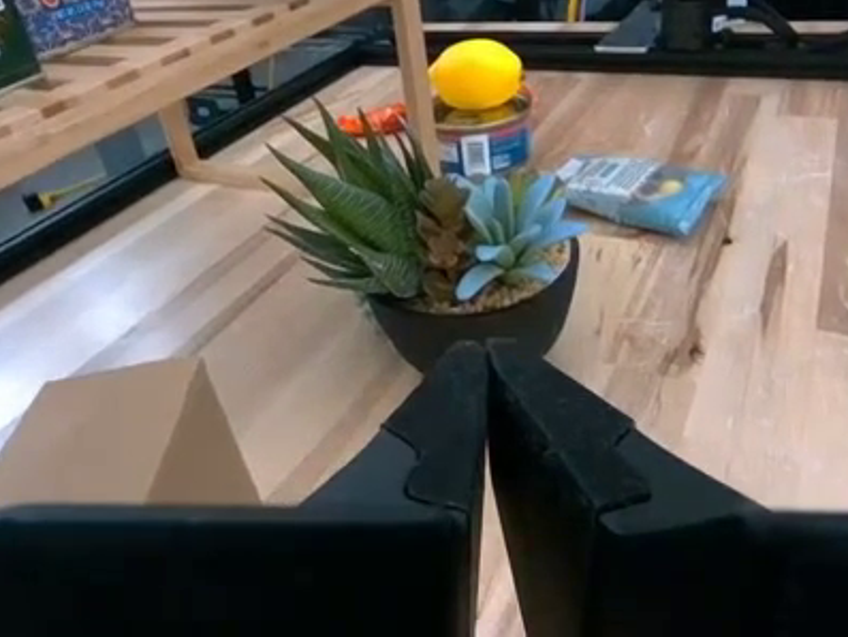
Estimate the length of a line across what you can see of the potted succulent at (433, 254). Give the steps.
Real size ~ 12.9 cm
Edge pixels: (289, 206), (568, 300)
Size in the image = sqrt((568 - 289)**2 + (300 - 206)**2) = 294 px
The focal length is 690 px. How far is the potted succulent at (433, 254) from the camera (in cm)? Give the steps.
Depth = focal length * real size / size in the image = 690 * 12.9 / 294 = 30.3 cm
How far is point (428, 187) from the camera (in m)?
0.275
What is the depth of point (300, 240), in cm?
30.8
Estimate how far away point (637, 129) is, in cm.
57.0
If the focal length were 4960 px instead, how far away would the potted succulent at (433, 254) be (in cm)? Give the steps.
Depth = focal length * real size / size in the image = 4960 * 12.9 / 294 = 217.6 cm
